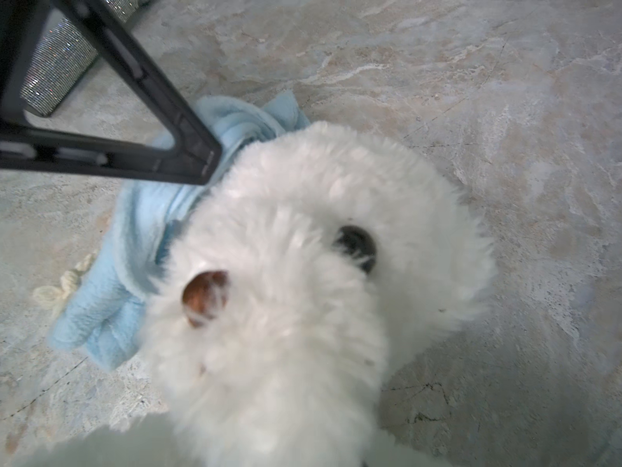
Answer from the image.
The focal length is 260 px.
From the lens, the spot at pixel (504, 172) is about 8.7 inches away.
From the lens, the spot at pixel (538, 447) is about 6.2 inches away.
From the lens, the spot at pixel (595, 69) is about 10.0 inches away.
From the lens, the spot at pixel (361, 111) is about 10.0 inches away.
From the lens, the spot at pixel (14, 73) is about 2.4 inches away.
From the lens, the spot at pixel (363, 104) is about 10.1 inches away.
